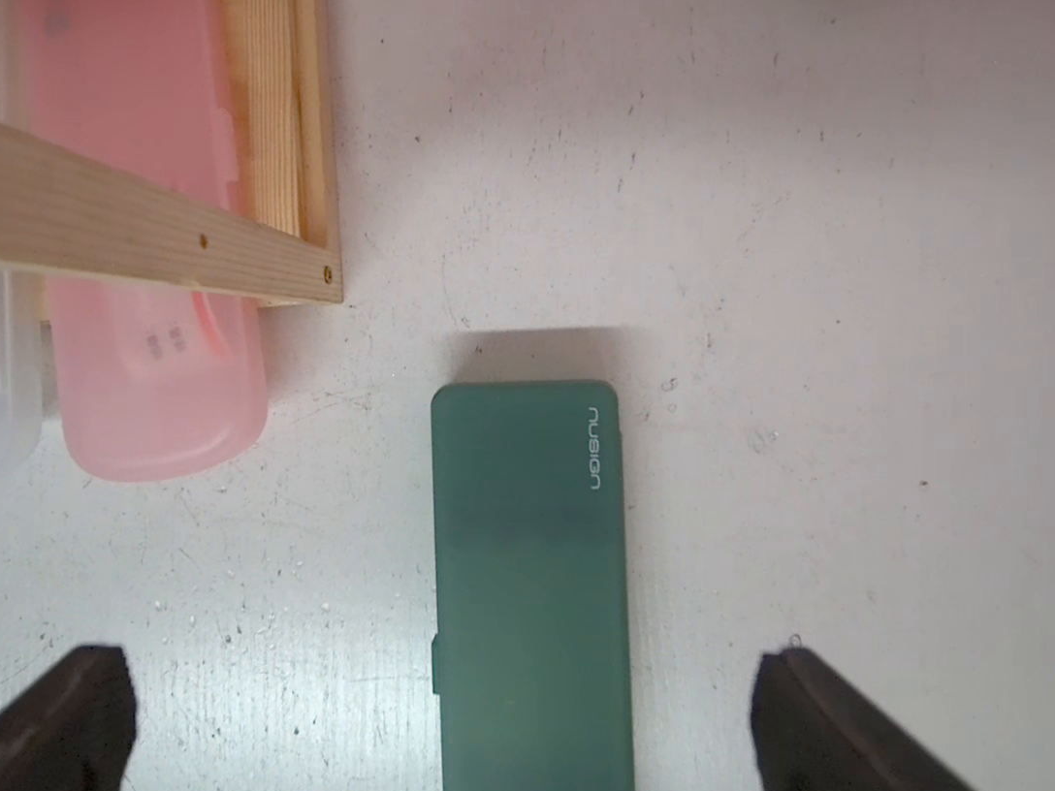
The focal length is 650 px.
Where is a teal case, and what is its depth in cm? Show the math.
Position in the image: (531, 670)
Edges: (432, 645), (628, 638)
Size in pixels = sqrt((628 - 432)**2 + (645 - 638)**2) = 196 px
True size ~ 7.1 cm
Distance from the camera = focal length * true size / size in pixels = 650 * 7.1 / 196 = 23.5 cm
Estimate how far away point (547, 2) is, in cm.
26.4
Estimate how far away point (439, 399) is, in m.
0.24
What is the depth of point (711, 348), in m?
0.25
